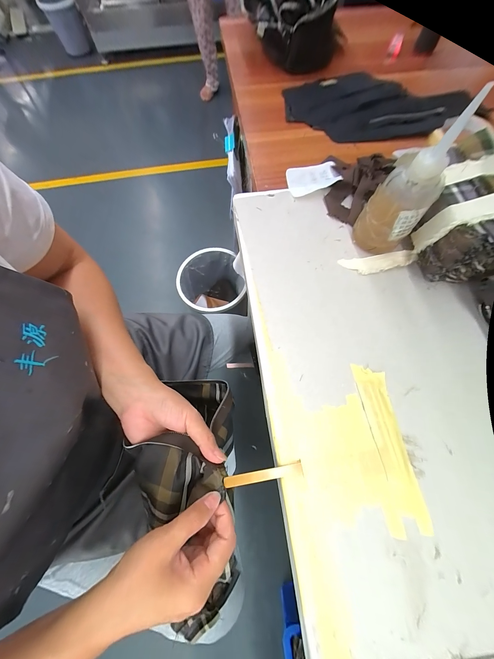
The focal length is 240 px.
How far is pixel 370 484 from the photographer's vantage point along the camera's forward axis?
238 millimetres

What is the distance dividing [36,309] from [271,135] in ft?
1.532

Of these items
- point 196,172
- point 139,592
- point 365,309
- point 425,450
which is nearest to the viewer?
point 139,592

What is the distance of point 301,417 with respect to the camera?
26.2 cm

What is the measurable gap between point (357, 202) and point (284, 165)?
138mm

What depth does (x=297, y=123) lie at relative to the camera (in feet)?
1.403

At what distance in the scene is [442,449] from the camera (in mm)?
252

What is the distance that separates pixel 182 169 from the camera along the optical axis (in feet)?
4.573

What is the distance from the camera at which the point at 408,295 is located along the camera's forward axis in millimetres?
319

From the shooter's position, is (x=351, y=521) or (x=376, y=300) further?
(x=376, y=300)

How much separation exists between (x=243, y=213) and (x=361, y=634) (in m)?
0.481

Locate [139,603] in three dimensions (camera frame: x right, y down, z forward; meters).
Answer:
(-0.080, 0.204, 0.176)

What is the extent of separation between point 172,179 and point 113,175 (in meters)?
0.344

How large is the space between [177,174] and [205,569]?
1.663 meters

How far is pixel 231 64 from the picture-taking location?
0.489 metres

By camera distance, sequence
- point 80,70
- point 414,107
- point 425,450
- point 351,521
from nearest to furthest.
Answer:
1. point 351,521
2. point 425,450
3. point 414,107
4. point 80,70

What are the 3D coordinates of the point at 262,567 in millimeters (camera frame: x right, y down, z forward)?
(50, 767, 763)

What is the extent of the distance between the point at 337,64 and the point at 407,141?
0.276 metres

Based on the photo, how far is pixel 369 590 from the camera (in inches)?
8.24

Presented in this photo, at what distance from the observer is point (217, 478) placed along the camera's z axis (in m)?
0.235

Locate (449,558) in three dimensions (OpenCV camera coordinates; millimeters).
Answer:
(188, 212, 219)

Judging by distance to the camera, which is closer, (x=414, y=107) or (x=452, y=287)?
(x=452, y=287)

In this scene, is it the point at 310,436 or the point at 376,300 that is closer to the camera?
the point at 310,436
